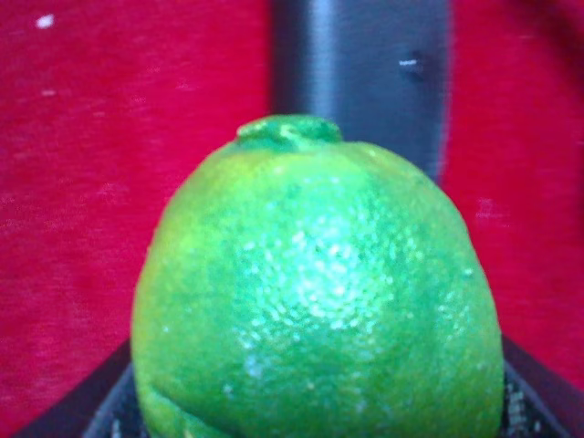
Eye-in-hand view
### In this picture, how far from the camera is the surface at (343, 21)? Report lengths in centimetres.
17.2

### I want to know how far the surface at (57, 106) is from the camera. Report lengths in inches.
8.1

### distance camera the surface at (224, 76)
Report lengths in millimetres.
208

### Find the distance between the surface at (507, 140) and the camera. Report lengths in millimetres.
222

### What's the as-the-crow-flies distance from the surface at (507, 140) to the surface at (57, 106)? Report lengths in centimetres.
17.5

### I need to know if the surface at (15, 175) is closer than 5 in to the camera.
No

